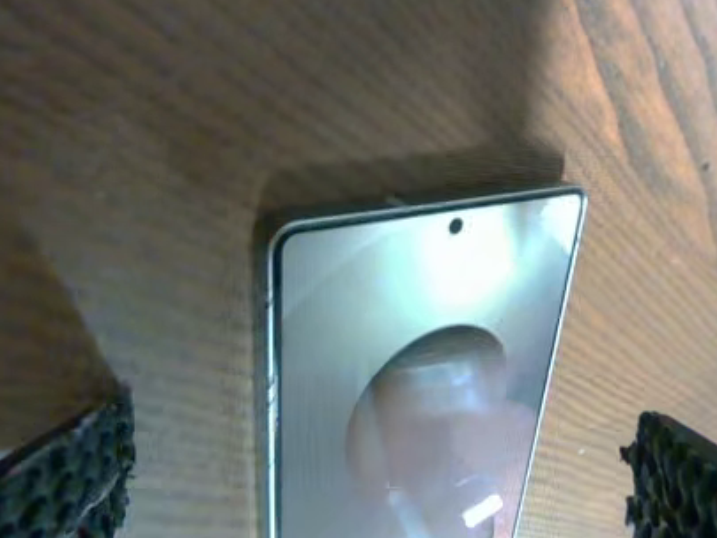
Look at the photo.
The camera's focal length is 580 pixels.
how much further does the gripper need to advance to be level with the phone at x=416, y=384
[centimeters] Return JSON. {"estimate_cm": 2.9}
